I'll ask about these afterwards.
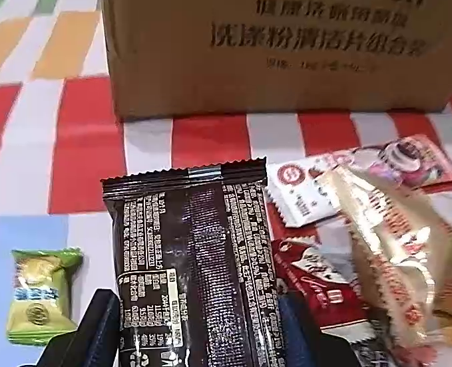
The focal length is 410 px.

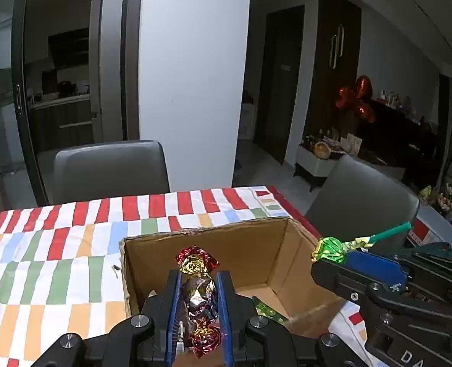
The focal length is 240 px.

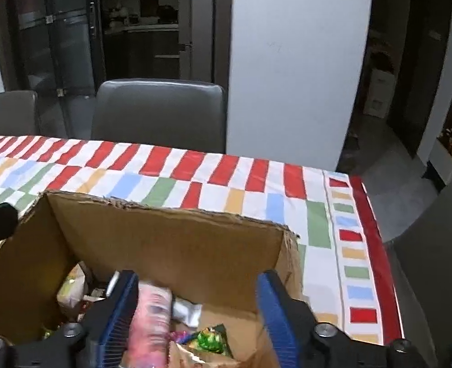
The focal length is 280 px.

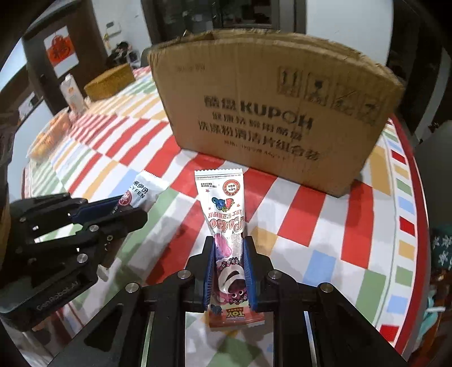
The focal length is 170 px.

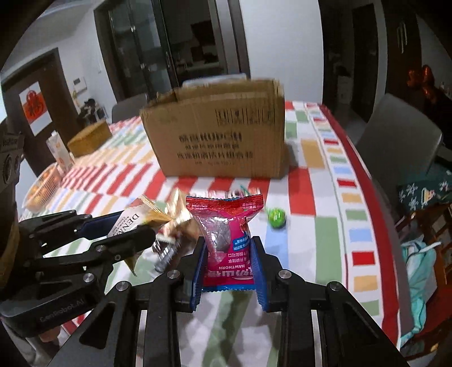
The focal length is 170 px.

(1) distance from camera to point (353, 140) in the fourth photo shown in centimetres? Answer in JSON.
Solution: {"answer_cm": 11.2}
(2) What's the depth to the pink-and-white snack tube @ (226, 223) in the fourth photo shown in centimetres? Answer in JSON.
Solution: {"answer_cm": 12.2}
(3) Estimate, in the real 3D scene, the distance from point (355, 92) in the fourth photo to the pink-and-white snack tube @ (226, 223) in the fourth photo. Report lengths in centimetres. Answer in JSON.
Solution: {"answer_cm": 13.4}
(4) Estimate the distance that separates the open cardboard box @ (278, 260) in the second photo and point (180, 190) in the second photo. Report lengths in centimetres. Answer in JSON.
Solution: {"answer_cm": 121.2}
